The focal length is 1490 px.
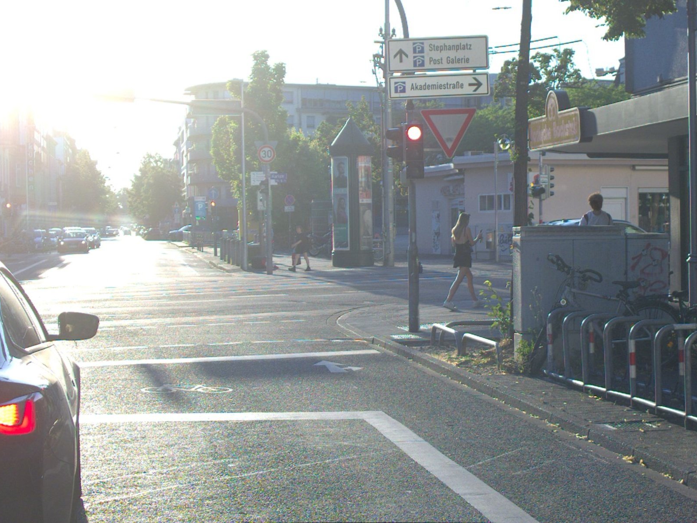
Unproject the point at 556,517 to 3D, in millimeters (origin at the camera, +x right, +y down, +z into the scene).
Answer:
(1136, 1385, 8143)

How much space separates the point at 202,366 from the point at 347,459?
279 inches

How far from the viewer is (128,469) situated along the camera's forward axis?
31.9 feet

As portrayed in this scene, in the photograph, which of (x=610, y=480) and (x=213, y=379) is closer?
(x=610, y=480)

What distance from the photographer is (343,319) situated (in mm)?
25777

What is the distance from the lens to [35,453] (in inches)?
189

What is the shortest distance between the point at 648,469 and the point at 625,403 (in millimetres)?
2804

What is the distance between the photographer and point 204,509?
27.4ft

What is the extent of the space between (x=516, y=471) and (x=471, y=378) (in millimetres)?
5748

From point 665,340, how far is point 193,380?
5.26 meters

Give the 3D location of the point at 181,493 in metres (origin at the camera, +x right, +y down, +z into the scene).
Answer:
(-0.99, 1.37, 8.87)

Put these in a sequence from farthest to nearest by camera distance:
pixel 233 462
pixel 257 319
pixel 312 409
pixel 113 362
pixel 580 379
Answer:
1. pixel 257 319
2. pixel 113 362
3. pixel 580 379
4. pixel 312 409
5. pixel 233 462

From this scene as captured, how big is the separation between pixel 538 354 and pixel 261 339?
7.17 m

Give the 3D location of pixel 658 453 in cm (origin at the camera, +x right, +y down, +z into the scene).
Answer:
(209, 129, 1005)

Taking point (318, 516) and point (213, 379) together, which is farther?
point (213, 379)

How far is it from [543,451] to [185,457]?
2531mm

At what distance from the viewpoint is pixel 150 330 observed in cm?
2350

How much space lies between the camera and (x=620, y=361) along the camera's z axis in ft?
49.5

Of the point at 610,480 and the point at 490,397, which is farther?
the point at 490,397

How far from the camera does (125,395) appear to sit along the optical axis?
14.1 meters

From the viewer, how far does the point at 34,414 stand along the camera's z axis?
16.1 ft

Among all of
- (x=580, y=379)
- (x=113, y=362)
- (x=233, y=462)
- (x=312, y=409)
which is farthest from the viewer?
(x=113, y=362)

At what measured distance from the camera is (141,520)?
7993 millimetres
